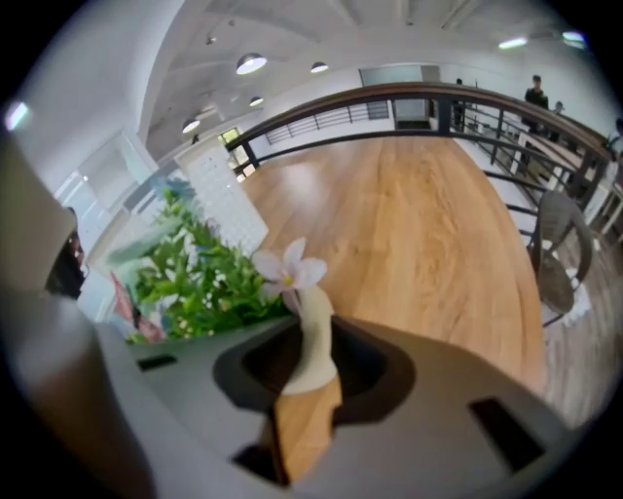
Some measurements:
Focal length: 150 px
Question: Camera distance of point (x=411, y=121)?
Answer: 325.0 centimetres.

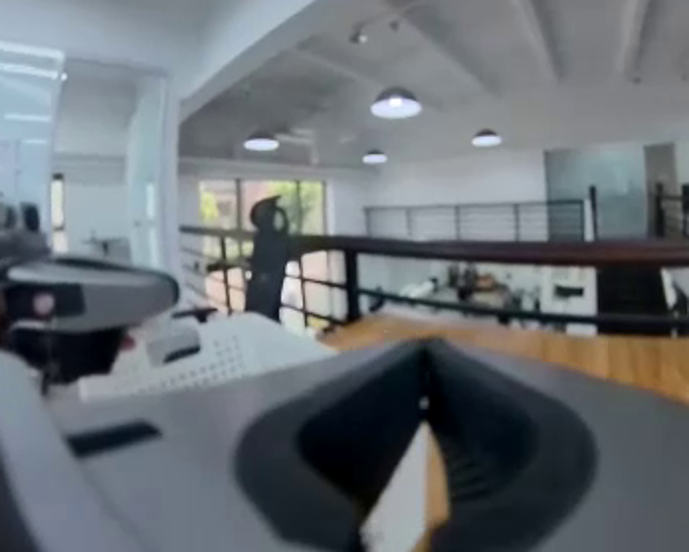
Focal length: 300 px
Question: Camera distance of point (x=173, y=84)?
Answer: 227.5 centimetres.

